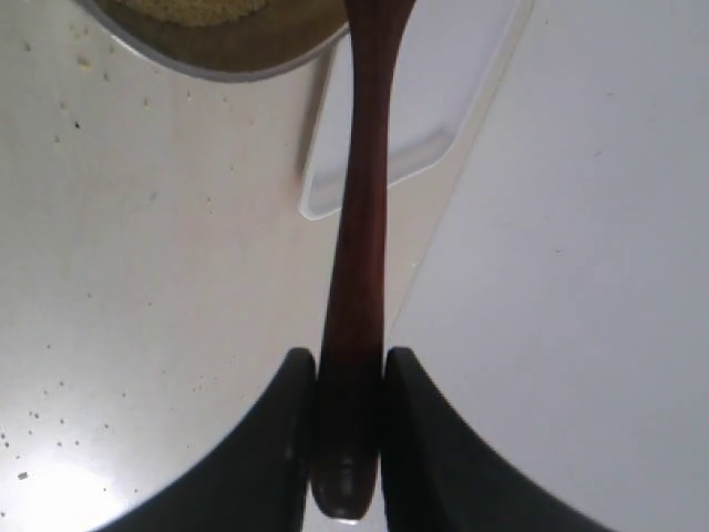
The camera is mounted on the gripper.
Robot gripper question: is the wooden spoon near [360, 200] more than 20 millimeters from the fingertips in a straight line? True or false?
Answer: True.
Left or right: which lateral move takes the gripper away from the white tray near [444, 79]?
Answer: Left.
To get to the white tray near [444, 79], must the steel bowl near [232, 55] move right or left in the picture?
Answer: Right.
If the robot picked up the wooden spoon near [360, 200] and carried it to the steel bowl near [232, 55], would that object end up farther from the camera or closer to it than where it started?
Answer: Farther.
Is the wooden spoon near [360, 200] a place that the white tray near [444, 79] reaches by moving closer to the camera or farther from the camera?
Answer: Closer.
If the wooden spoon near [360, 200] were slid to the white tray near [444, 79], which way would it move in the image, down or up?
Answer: Up.
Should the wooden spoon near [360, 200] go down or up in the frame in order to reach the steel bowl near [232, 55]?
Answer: Up.
